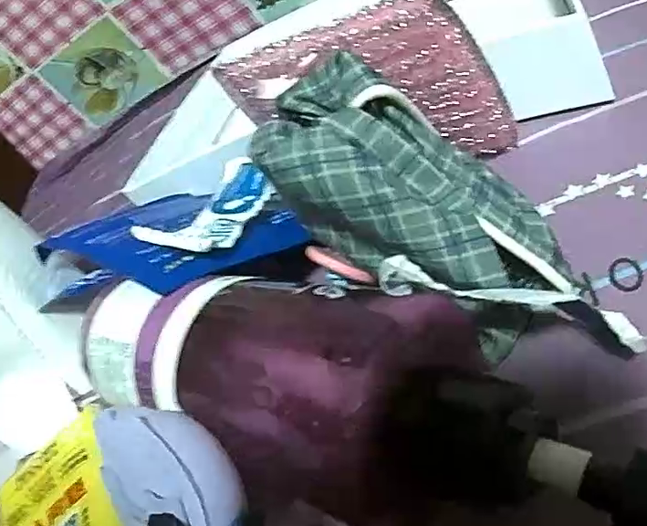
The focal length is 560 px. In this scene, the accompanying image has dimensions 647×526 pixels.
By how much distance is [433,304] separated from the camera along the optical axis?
0.117 meters

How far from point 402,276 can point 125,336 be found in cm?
8.8

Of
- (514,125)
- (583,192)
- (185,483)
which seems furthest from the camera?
(514,125)

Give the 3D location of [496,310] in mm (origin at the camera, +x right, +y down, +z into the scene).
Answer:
(49, 11, 152)

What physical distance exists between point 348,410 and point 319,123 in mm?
85

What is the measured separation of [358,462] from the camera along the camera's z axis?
10.5 cm

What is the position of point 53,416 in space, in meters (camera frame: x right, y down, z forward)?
(-0.135, 0.075, 0.250)

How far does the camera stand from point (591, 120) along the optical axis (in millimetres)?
209

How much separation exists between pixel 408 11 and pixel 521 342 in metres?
0.109

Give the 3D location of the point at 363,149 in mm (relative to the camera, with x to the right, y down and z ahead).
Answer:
(11, -31, 150)

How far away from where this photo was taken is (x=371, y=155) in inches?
5.88

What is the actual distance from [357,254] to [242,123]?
10.30 inches

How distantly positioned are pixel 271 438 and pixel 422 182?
0.257 feet

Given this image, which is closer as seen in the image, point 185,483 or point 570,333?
point 185,483

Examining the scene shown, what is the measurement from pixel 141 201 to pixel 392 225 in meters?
0.208

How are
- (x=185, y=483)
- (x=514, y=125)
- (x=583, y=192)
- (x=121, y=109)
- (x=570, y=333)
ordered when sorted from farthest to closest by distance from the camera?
(x=121, y=109) → (x=514, y=125) → (x=583, y=192) → (x=570, y=333) → (x=185, y=483)

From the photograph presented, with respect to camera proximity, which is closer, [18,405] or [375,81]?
[375,81]

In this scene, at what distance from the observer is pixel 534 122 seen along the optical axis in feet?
0.746

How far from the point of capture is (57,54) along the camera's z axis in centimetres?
57.1

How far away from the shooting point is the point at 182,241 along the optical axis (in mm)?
173

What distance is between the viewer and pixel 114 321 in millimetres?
174

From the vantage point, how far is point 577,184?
0.189 m

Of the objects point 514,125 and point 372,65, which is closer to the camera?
point 372,65
